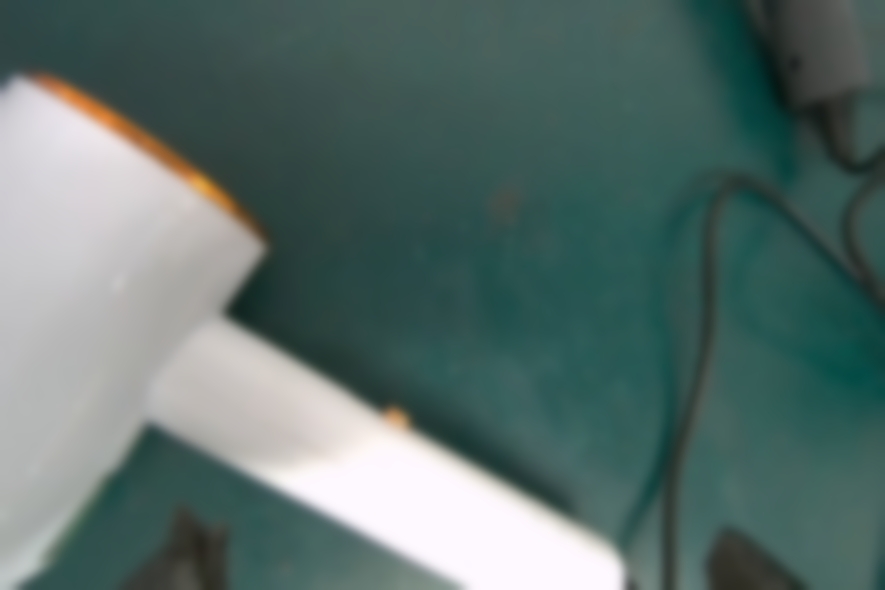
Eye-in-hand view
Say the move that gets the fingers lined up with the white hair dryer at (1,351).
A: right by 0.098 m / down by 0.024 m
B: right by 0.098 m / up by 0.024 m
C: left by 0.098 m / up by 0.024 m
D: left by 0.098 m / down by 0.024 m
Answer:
C
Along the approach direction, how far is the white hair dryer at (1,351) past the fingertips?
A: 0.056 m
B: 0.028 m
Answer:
B
